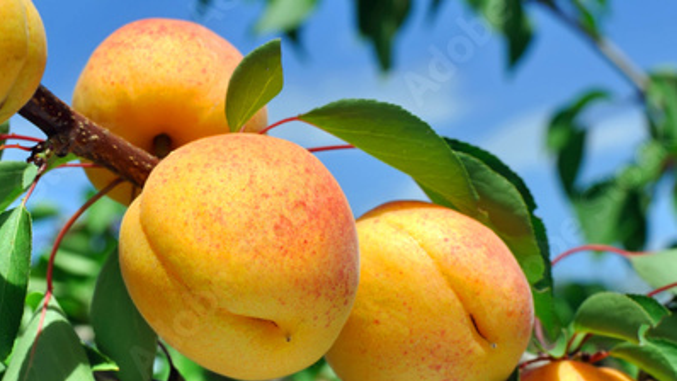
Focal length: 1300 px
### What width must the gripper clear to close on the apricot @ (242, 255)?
I'd say 0.048 meters.

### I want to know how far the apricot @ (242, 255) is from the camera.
About 0.239 meters from the camera.

